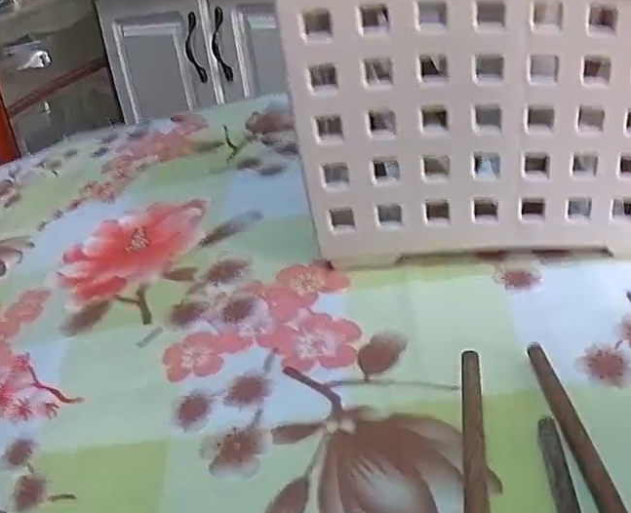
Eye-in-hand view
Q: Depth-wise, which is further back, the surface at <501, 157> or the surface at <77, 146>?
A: The surface at <77, 146>.
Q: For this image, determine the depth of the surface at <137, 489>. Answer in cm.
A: Roughly 16.6 centimetres.
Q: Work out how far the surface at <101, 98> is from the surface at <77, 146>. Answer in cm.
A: Roughly 111.9 centimetres.
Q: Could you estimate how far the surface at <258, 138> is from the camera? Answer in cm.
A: Roughly 35.6 centimetres.
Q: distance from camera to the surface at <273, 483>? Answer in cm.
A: Roughly 15.8 centimetres.
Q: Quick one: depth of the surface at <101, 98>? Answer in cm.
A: Roughly 143.0 centimetres.
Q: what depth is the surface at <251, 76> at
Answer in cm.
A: Roughly 94.4 centimetres.
